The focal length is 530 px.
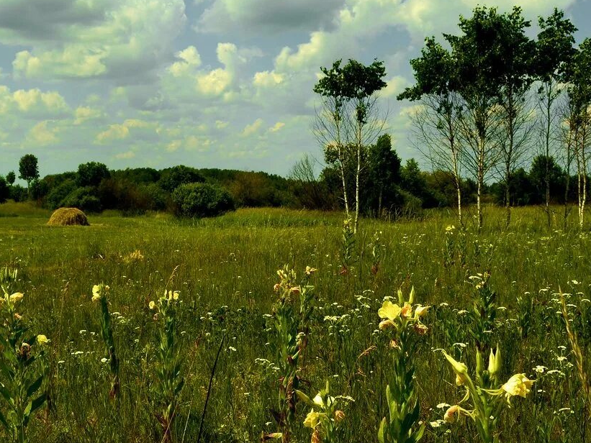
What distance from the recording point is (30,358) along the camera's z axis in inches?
94.4

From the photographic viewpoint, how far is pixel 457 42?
30235 mm

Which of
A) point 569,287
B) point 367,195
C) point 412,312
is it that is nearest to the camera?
point 412,312

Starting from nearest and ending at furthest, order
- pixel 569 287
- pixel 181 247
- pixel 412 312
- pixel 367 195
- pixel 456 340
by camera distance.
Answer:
1. pixel 412 312
2. pixel 456 340
3. pixel 569 287
4. pixel 181 247
5. pixel 367 195

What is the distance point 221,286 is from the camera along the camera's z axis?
8714 mm

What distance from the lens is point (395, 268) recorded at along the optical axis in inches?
390

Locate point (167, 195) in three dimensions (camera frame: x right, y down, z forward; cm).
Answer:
(-1518, -300, 6100)

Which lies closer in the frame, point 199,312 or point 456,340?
point 456,340

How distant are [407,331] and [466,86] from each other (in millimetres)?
30794

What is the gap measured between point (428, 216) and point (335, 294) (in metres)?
24.2

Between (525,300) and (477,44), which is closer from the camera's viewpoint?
(525,300)

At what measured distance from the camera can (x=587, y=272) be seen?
9.58 metres

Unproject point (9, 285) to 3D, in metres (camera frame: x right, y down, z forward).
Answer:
(-1.52, 0.35, 2.63)

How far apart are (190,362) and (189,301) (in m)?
2.78

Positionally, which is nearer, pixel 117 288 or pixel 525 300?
pixel 525 300

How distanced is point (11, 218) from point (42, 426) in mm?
49482

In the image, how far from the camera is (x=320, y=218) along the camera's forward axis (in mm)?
33166

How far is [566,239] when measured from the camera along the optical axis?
14.1m

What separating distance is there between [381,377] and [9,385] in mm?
2856

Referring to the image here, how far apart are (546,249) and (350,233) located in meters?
6.21

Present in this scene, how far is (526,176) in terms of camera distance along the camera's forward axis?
5762 centimetres

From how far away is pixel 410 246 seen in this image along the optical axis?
1236cm

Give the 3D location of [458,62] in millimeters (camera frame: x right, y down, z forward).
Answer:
(8407, -8433, 29775)
